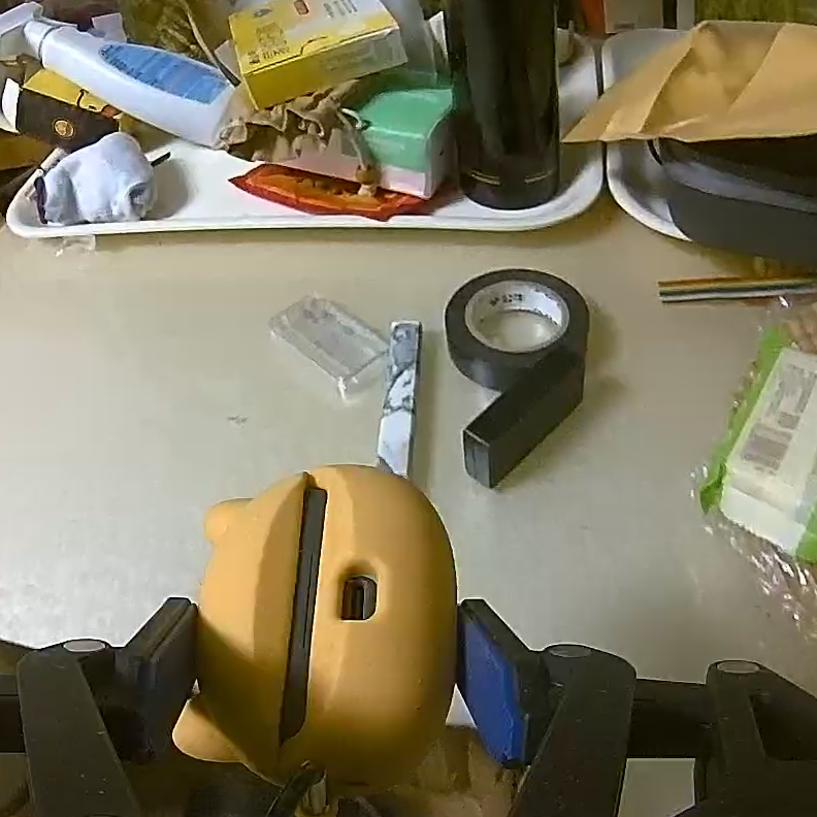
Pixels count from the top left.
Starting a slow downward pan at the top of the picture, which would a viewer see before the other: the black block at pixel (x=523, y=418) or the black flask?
The black flask
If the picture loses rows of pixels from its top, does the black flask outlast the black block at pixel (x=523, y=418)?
No
